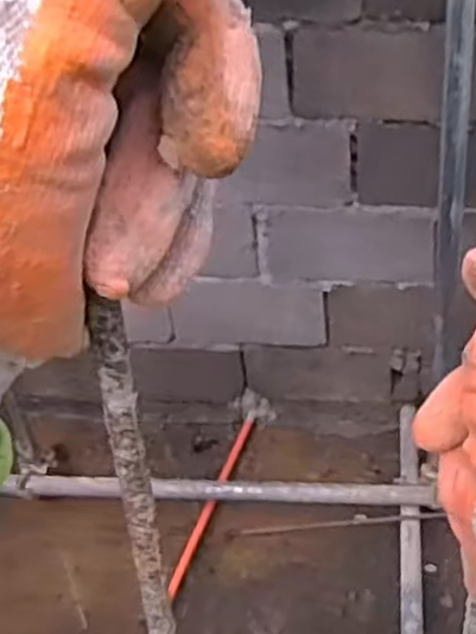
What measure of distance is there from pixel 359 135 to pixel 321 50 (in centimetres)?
18.9

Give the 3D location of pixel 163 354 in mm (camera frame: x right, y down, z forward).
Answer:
(-186, 104, 2297)

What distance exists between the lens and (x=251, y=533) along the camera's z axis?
2.003 meters

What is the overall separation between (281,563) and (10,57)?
6.069 feet

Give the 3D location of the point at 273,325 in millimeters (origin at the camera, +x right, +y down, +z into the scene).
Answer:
(94, 27, 2225)

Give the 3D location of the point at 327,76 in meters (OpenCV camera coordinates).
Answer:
(0.192, -0.487, 1.873)

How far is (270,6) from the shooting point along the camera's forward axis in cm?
181.0

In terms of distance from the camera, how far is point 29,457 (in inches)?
86.60

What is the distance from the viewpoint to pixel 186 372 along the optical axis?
7.677 feet

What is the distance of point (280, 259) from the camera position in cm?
211.1

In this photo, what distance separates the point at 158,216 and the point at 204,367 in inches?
82.85

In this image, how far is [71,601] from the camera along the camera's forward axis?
1994 mm

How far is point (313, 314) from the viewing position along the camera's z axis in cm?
218.2

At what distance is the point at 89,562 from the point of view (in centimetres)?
204.4

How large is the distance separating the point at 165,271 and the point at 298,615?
1.740 m

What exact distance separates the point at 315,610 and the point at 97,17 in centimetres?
181.2

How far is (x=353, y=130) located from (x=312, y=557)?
0.945 m

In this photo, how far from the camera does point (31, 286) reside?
21.3 centimetres
